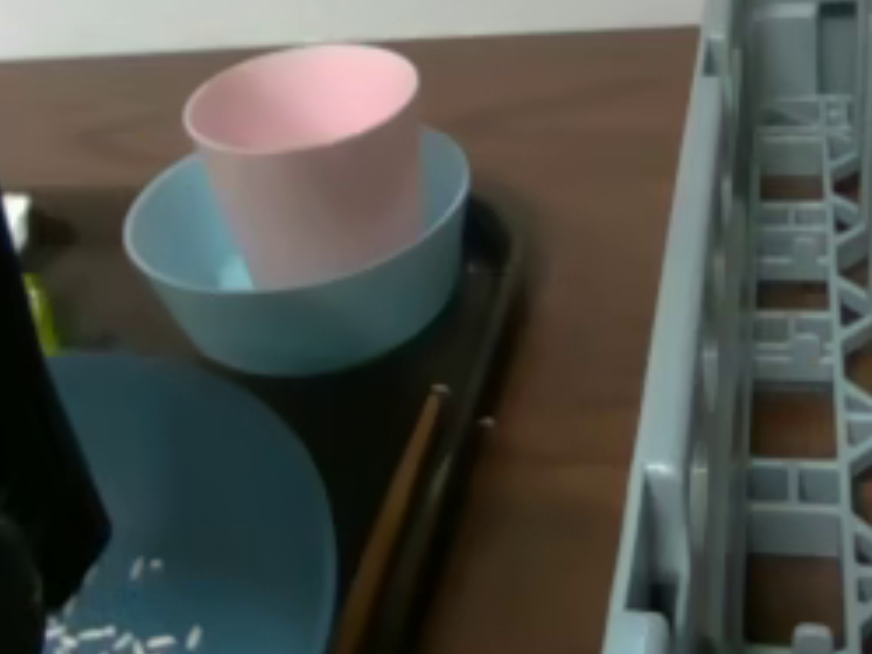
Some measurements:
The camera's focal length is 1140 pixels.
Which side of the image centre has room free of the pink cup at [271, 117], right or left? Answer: right
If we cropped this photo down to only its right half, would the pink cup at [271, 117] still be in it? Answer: no
